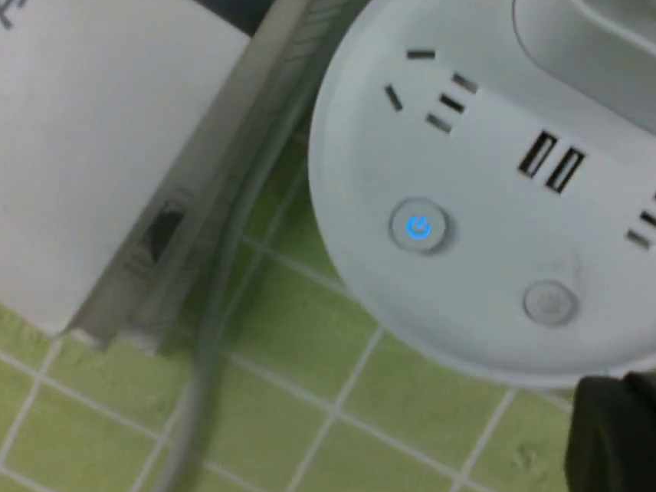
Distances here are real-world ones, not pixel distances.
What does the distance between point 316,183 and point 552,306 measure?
0.245ft

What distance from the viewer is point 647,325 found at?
18.8 centimetres

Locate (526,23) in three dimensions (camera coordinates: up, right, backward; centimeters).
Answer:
(5.5, 4.9, -17.0)

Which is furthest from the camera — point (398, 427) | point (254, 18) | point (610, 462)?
point (398, 427)

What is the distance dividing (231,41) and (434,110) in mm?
57

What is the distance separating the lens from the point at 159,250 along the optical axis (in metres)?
0.210

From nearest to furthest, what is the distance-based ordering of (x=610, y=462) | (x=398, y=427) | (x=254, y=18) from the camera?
(x=610, y=462) < (x=254, y=18) < (x=398, y=427)

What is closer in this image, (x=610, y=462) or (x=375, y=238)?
(x=610, y=462)

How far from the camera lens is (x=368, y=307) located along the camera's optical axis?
0.202 m

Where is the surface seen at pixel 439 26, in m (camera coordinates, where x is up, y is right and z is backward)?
(0.059, 0.030, -0.185)

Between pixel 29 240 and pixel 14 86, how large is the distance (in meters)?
0.042

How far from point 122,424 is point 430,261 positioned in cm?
12.7

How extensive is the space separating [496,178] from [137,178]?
98 millimetres

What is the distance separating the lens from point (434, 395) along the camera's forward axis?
0.757ft

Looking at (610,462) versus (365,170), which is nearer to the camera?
(610,462)

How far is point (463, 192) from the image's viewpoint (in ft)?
0.621

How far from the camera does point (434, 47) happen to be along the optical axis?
0.609ft

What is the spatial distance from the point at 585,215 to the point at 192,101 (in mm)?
110

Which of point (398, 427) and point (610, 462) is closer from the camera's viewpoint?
point (610, 462)

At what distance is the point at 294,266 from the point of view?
232 mm

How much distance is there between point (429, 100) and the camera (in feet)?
0.616

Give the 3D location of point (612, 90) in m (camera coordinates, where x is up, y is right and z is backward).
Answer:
(0.037, 0.069, -0.164)

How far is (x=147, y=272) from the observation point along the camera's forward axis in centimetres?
21.2
